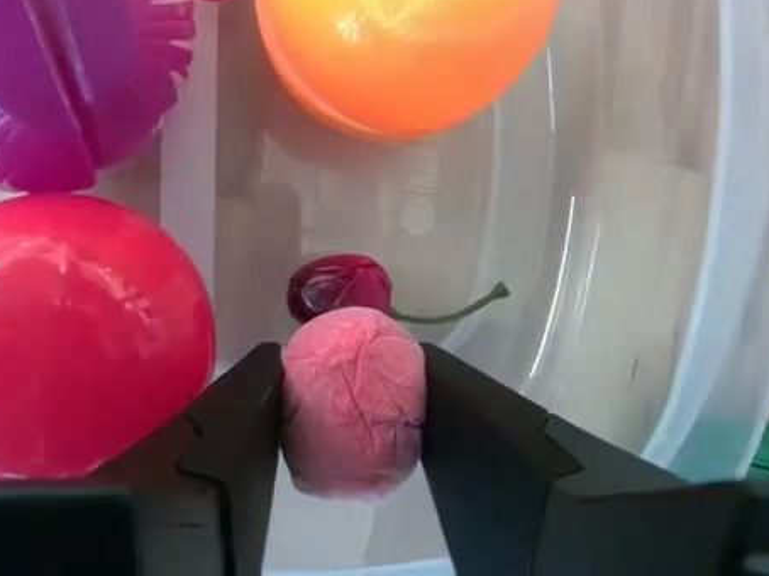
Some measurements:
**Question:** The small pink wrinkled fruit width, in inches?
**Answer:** 0.9

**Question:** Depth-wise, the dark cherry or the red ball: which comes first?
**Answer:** red ball

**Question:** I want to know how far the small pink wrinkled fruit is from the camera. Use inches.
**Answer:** 3.4

